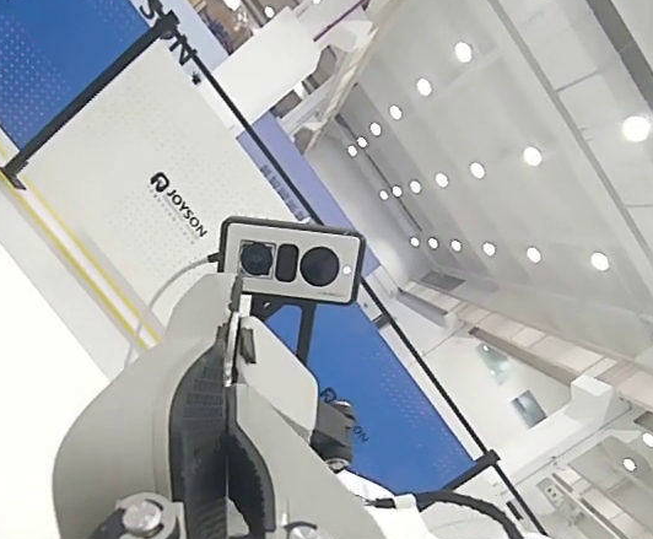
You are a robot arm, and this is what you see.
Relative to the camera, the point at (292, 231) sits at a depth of 1 foot.
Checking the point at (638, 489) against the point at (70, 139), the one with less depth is the point at (70, 139).
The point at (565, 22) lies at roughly 18 feet from the camera.
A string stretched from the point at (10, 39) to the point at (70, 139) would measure 2 feet.
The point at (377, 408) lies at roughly 10 feet from the camera.
